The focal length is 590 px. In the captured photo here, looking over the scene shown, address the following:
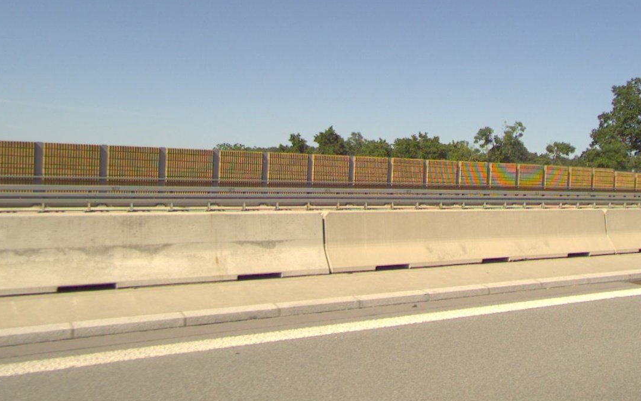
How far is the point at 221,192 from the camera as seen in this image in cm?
2117

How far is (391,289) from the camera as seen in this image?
7.15m

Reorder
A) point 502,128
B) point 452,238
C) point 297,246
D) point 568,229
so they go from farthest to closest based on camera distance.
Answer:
point 502,128, point 568,229, point 452,238, point 297,246

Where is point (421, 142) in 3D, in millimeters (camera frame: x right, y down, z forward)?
(9362, -5150, 53930)

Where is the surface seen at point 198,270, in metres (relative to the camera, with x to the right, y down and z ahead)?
(-1.44, 0.79, 7.04)

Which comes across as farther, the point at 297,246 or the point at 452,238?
the point at 452,238

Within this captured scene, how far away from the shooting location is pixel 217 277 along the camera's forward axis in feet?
23.4

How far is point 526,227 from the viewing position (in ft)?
32.6

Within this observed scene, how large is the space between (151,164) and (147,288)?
51.2 ft

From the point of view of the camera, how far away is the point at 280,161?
2365 centimetres

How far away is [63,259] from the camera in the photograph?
648 centimetres

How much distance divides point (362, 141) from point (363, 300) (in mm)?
52131

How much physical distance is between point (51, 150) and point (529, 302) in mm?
17292

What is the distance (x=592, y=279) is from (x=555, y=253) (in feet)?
4.41

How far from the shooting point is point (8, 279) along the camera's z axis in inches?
242

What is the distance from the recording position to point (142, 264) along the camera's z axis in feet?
22.3

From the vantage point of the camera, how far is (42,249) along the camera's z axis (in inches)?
251

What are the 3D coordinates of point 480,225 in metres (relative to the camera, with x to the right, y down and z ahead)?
(2.58, 0.38, 9.43)

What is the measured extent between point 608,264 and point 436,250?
2.95 m

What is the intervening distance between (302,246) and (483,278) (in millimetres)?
2484

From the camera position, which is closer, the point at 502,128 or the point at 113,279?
the point at 113,279

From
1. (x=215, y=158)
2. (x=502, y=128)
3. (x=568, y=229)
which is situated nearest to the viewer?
(x=568, y=229)
